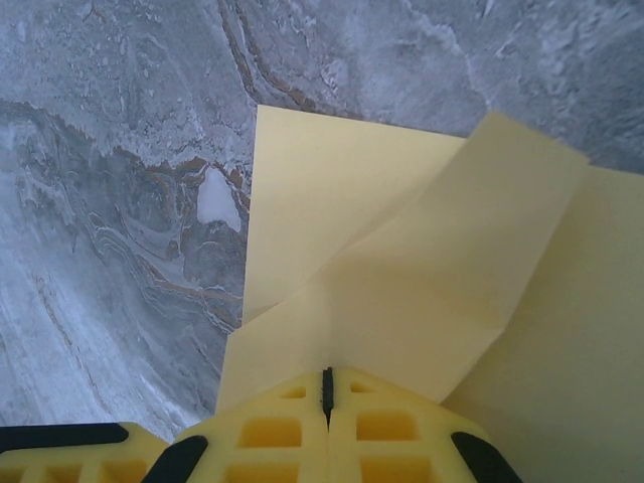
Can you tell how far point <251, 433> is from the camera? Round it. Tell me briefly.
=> It's roughly 7 cm from the lens.
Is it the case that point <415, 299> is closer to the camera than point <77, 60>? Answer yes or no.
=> yes
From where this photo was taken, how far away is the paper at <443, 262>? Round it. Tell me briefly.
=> Roughly 7 cm from the viewpoint.
